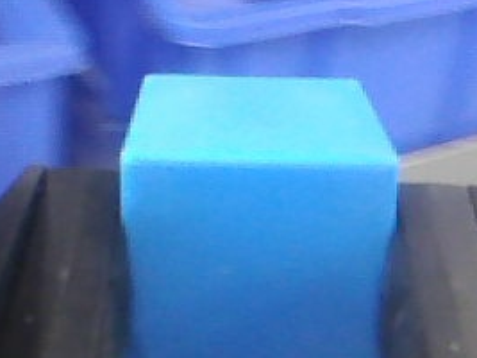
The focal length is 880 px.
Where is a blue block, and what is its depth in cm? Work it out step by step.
Location: (261, 179)
Edges: (130, 235), (389, 238)
Size in the image = sqrt((389 - 130)**2 + (238 - 235)**2) = 259 px
Physical size ~ 3.2 cm
Distance = focal length * physical size / size in the image = 880 * 3.2 / 259 = 10.9 cm
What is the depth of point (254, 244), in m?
0.11
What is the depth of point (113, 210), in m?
0.10
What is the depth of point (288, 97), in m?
0.12
